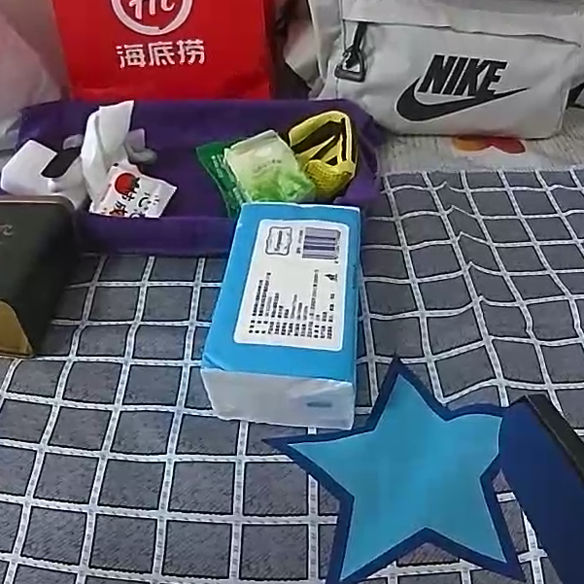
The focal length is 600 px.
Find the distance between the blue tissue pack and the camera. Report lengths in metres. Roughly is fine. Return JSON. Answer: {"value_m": 0.34}
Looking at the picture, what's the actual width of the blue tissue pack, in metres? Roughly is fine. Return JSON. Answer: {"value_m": 0.09}
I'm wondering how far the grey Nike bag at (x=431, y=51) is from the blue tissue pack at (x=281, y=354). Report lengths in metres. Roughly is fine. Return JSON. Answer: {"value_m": 0.38}
